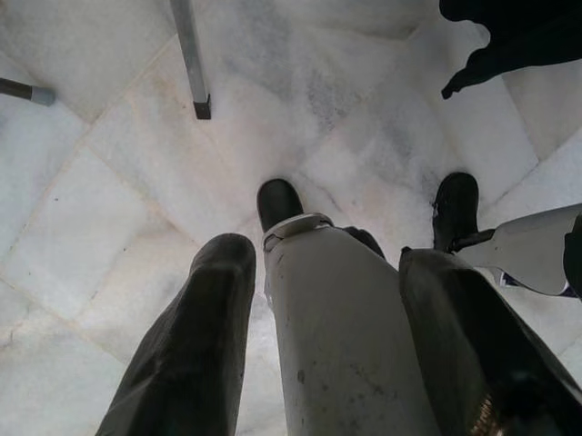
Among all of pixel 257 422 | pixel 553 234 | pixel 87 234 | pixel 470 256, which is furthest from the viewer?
pixel 257 422

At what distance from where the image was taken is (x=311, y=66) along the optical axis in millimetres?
594

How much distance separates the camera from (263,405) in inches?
26.89

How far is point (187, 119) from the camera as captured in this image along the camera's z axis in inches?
23.28

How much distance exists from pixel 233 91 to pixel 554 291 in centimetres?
50.3

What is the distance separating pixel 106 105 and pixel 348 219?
1.419 ft

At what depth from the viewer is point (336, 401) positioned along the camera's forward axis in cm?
9.6

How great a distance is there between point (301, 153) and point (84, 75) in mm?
360

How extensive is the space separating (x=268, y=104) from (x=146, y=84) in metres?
0.193

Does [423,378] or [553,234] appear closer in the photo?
[423,378]

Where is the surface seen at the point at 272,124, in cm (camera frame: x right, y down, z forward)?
(-3.4, -15.1, 60.4)

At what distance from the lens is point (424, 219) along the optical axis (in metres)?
0.650

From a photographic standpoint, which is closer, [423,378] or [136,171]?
[423,378]

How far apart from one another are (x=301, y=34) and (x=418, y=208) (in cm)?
34.9

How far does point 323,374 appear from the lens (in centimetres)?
10.6

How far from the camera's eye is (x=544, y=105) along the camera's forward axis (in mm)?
632

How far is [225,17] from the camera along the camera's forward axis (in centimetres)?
57.2

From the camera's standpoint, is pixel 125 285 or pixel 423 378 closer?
pixel 423 378

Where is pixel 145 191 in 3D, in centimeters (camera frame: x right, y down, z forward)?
(-24.3, -4.3, 60.6)

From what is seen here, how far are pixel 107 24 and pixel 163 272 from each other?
39.9cm

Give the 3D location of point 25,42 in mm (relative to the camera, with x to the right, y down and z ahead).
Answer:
(-405, -266, 559)

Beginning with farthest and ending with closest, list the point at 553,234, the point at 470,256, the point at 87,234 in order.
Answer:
the point at 87,234, the point at 470,256, the point at 553,234

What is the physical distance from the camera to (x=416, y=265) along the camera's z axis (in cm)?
8.9
